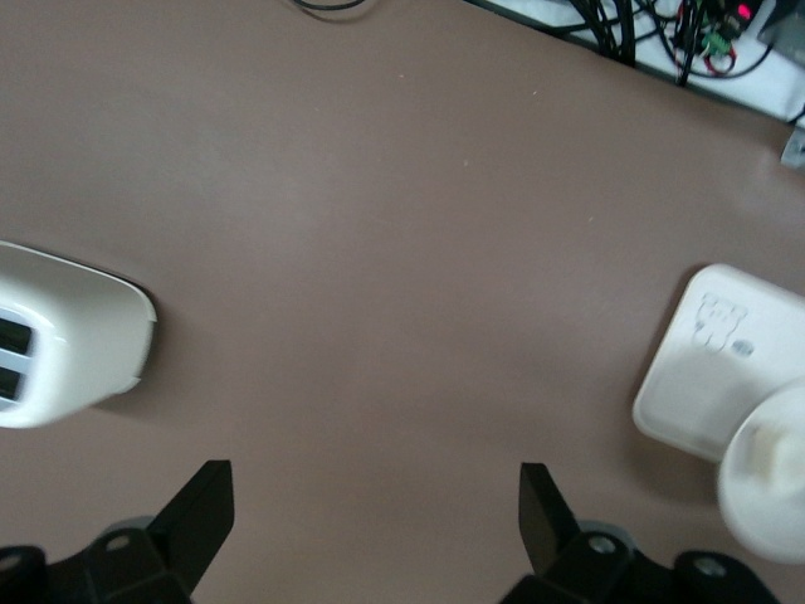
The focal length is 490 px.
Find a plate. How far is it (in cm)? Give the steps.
Pixel: (774, 496)
Endpoints: (760, 404), (760, 555)
Size in pixels = 555 − 404 = 151 px
Actual size ≈ 19.6 cm
Distance = focal length × actual size ÷ size in pixels = 490 × 19.6 ÷ 151 = 63.6 cm
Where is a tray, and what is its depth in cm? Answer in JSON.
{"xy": [705, 378], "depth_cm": 59.2}
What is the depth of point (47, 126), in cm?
54.6
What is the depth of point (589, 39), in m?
0.56
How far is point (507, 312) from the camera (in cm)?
58.2
